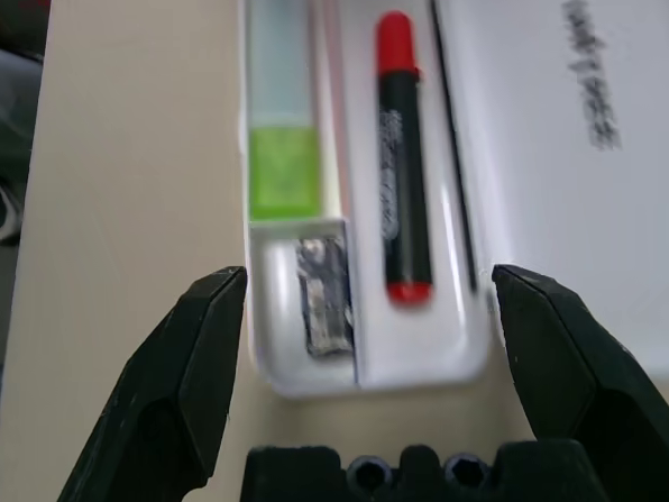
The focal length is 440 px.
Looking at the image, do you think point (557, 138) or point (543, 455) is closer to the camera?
point (543, 455)

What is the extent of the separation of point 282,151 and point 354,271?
0.06 metres

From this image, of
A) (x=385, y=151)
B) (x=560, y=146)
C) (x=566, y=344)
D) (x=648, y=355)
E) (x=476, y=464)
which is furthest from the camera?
(x=385, y=151)

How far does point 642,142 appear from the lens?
0.13m

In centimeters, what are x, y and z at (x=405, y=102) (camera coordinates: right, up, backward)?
(2.9, 6.0, -17.9)

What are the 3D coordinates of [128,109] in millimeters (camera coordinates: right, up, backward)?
(-86, 59, -185)

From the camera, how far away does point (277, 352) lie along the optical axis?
6.38 inches

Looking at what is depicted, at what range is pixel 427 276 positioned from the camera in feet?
0.54

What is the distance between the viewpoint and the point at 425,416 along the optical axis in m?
0.16

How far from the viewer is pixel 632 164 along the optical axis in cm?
13.0

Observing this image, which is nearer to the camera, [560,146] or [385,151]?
[560,146]

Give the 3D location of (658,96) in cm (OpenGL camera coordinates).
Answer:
(9.3, 4.5, -12.6)

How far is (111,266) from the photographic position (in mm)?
169

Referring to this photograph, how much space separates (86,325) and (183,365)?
104 mm

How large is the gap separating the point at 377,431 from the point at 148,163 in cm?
13.8

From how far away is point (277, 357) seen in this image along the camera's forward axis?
0.16 metres

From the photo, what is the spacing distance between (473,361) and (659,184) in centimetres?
8.2

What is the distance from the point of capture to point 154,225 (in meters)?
0.17

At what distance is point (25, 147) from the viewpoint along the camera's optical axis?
0.33 metres

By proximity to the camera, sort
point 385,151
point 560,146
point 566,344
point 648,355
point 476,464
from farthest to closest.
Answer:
point 385,151
point 560,146
point 648,355
point 566,344
point 476,464

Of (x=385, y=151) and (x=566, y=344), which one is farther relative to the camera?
(x=385, y=151)

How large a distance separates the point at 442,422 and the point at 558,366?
0.09 metres

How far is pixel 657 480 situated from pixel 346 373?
0.10m
